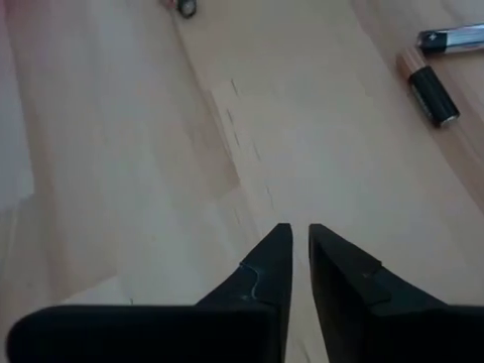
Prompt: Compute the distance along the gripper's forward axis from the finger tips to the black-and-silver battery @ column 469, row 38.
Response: Approximately 10.0 cm.

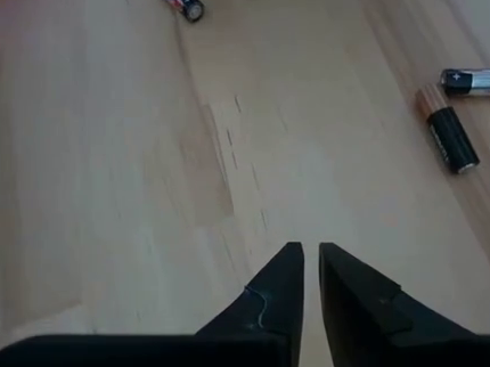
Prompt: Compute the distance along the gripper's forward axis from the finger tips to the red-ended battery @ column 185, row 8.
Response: Approximately 16.8 cm.

